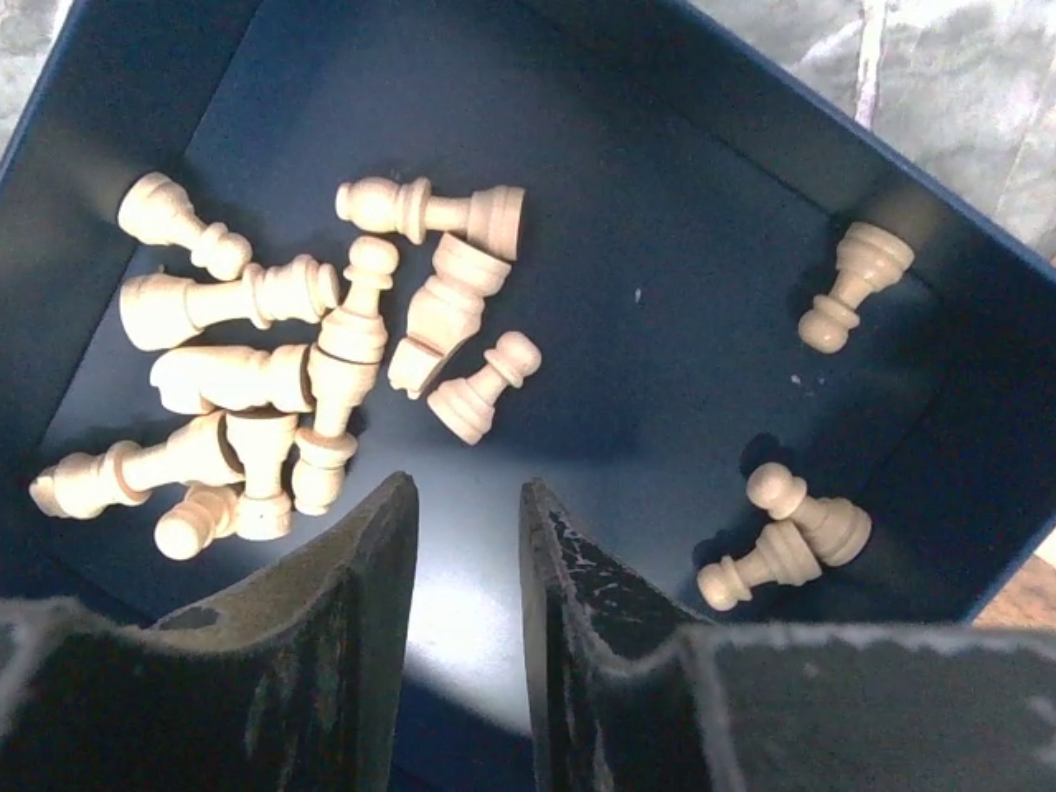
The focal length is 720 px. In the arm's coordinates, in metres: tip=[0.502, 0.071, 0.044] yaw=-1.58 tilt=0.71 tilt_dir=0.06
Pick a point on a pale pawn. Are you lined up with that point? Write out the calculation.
Pale pawn: at (782, 561)
Spot straight below the gripper: (481, 447)
Offset right in the image ≈ 0.073 m
Offset up in the image ≈ -0.023 m
Image right, in the arm's axes = (cos(yaw), sin(yaw)) = (cos(-1.58), sin(-1.58)) = (-0.009, -1.000)
Image up, in the arm's axes = (-sin(yaw), cos(yaw)) = (1.000, -0.009)
Move = offset right × image right + offset up × image up = 0.073 × (-0.009, -1.000) + (-0.023) × (1.000, -0.009) = (-0.024, -0.073) m
Goal = tip + move = (0.502, 0.071) + (-0.024, -0.073) = (0.478, -0.002) m
Length of the move = √((-0.024)² + (-0.073)²) = 0.077 m
Lined up (within 0.02 m)? 0.077 ≥ 0.02, so no
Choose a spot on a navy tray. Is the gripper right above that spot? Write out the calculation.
Navy tray: at (700, 177)
Spot straight below the gripper: (481, 447)
Offset right in the image ≈ 0.051 m
Offset up in the image ≈ 0.065 m
Image right, in the arm's axes = (cos(yaw), sin(yaw)) = (cos(-1.58), sin(-1.58)) = (-0.009, -1.000)
Image up, in the arm's axes = (-sin(yaw), cos(yaw)) = (1.000, -0.009)
Move = offset right × image right + offset up × image up = 0.051 × (-0.009, -1.000) + 0.065 × (1.000, -0.009) = (0.065, -0.052) m
Goal = tip + move = (0.502, 0.071) + (0.065, -0.052) = (0.567, 0.019) m
Length of the move = √(0.065² + (-0.052)²) = 0.083 m
Lined up (within 0.02 m)? 0.083 ≥ 0.02, so no
